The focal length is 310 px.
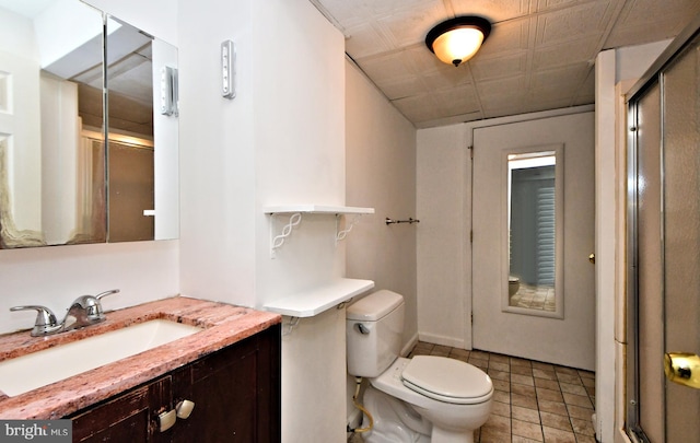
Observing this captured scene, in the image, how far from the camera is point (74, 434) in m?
0.54

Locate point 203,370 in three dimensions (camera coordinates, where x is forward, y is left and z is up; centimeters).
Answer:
(77, 36, -37)

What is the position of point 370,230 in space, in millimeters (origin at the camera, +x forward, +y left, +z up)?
(2084, -136, -59)

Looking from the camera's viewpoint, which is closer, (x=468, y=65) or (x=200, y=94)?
(x=200, y=94)

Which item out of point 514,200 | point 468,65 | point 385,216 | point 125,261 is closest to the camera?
point 125,261

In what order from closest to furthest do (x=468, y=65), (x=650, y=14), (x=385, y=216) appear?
1. (x=650, y=14)
2. (x=468, y=65)
3. (x=385, y=216)

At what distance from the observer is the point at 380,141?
88.4 inches

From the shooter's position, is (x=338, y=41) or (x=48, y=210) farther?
(x=338, y=41)

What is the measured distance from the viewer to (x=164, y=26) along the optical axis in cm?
119

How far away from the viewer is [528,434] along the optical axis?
5.85ft

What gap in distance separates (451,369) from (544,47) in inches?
71.7

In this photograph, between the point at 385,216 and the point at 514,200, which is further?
the point at 514,200

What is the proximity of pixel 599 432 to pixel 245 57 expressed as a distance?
2.55 m

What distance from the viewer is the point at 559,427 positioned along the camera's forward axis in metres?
1.85

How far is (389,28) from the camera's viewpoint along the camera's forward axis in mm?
1518

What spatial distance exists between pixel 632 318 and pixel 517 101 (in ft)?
5.59

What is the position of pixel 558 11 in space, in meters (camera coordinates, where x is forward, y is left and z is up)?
(1.40, -0.94, 0.95)

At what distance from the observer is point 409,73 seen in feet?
6.48

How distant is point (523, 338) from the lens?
2717 mm

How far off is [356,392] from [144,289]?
1.24m

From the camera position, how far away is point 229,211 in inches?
43.3

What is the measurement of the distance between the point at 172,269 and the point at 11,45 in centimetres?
79

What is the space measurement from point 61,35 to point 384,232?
6.17ft
